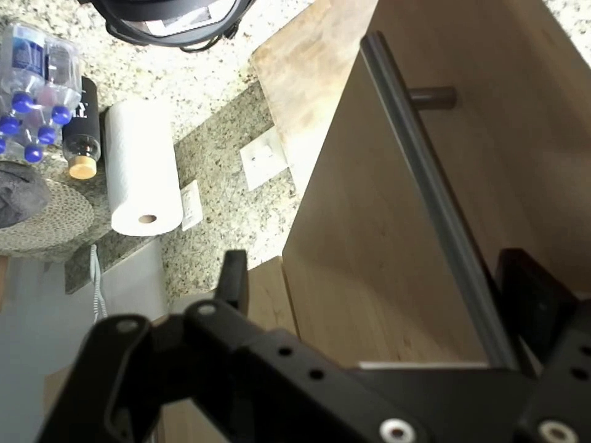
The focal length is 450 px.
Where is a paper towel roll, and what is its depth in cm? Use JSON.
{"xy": [144, 195], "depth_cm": 97.0}
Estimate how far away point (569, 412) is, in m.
0.074
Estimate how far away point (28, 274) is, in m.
1.646
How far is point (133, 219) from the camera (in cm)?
100.4
